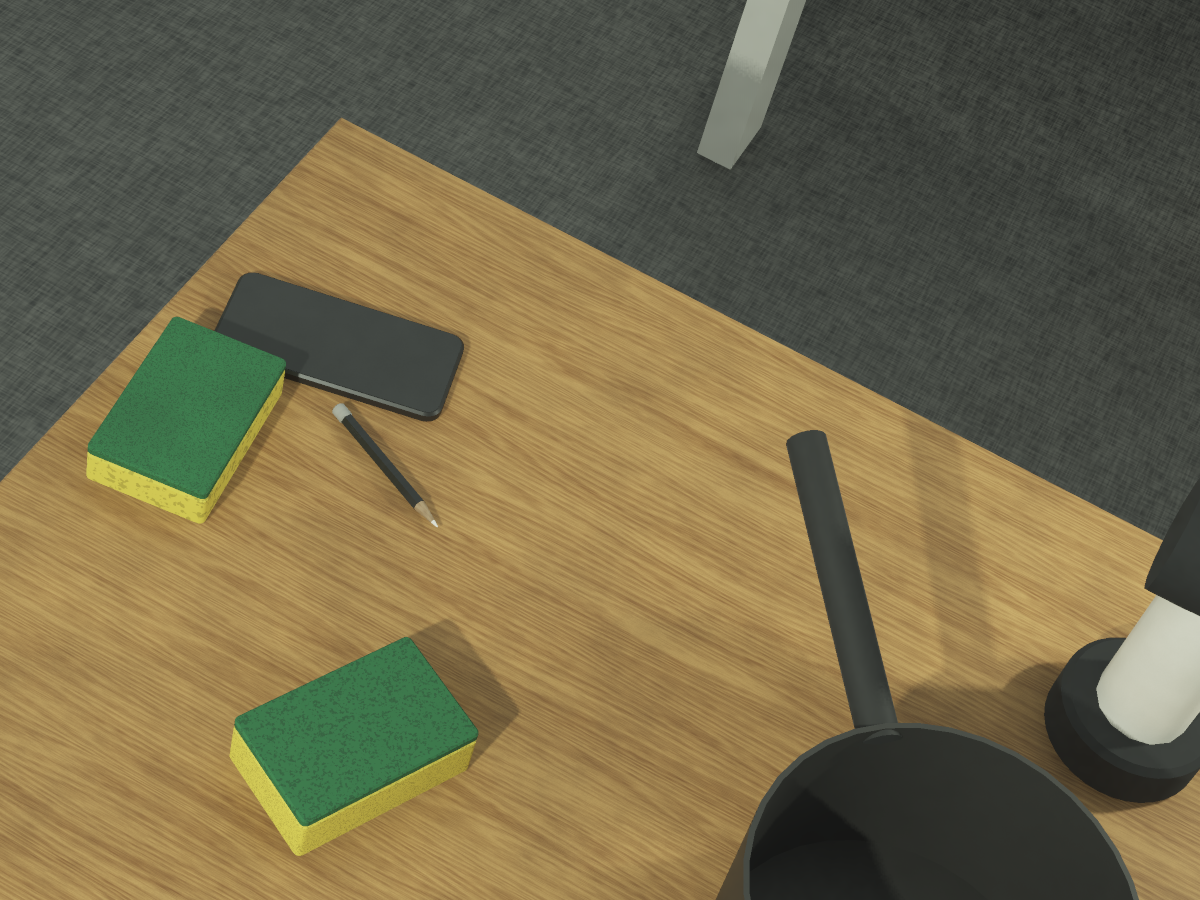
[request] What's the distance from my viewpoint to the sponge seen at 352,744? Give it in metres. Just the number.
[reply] 1.15
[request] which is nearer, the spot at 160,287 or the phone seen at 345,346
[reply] phone seen at 345,346
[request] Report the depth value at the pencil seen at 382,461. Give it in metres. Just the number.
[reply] 1.30
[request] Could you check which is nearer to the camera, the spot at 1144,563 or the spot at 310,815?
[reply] spot at 310,815
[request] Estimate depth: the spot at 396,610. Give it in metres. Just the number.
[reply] 1.25
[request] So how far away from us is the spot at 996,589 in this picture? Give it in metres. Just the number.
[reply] 1.35
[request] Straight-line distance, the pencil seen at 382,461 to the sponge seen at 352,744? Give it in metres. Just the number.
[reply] 0.21
